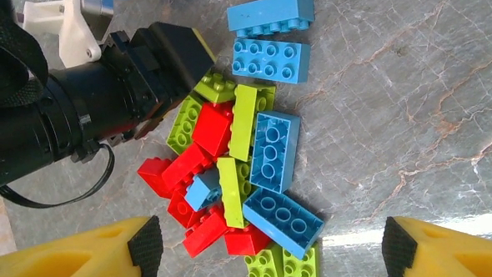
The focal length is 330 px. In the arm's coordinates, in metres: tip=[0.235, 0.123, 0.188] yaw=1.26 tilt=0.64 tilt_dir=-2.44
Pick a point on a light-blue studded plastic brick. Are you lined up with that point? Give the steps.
Light-blue studded plastic brick: pixel (271, 211)
Going straight down, the gripper lands at: (397, 130)
Error right in the image ≈ -0.092 m
Error up in the image ≈ -0.076 m
Image right, in the arm's axes = (cos(yaw), sin(yaw)) = (cos(1.26), sin(1.26)) = (0.306, 0.952)
Image up, in the arm's axes = (-sin(yaw), cos(yaw)) = (-0.952, 0.306)
Move = error right × image right + error up × image up = -0.092 × (0.306, 0.952) + (-0.076) × (-0.952, 0.306) = (0.044, -0.111) m
New position = tip + move = (0.235, 0.123) + (0.044, -0.111) = (0.279, 0.012) m
Length of the move = √(0.044² + (-0.111)²) = 0.119 m
Lined up (within 0.02 m)? 0.119 ≥ 0.02, so no
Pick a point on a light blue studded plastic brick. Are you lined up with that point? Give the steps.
Light blue studded plastic brick: pixel (277, 128)
Going straight down, the gripper lands at: (397, 130)
Error right in the image ≈ -0.089 m
Error up in the image ≈ -0.003 m
Image right, in the arm's axes = (cos(yaw), sin(yaw)) = (cos(1.26), sin(1.26)) = (0.306, 0.952)
Image up, in the arm's axes = (-sin(yaw), cos(yaw)) = (-0.952, 0.306)
Move = error right × image right + error up × image up = -0.089 × (0.306, 0.952) + (-0.003) × (-0.952, 0.306) = (-0.024, -0.086) m
New position = tip + move = (0.235, 0.123) + (-0.024, -0.086) = (0.211, 0.037) m
Length of the move = √((-0.024)² + (-0.086)²) = 0.089 m
Lined up (within 0.02 m)? 0.089 ≥ 0.02, so no
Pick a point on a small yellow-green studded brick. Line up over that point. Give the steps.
Small yellow-green studded brick: pixel (265, 265)
Going straight down, the gripper lands at: (397, 130)
Error right in the image ≈ -0.102 m
Error up in the image ≈ -0.133 m
Image right, in the arm's axes = (cos(yaw), sin(yaw)) = (cos(1.26), sin(1.26)) = (0.306, 0.952)
Image up, in the arm's axes = (-sin(yaw), cos(yaw)) = (-0.952, 0.306)
Move = error right × image right + error up × image up = -0.102 × (0.306, 0.952) + (-0.133) × (-0.952, 0.306) = (0.095, -0.138) m
New position = tip + move = (0.235, 0.123) + (0.095, -0.138) = (0.330, -0.015) m
Length of the move = √(0.095² + (-0.138)²) = 0.168 m
Lined up before moving (within 0.02 m)? 0.168 ≥ 0.02, so no
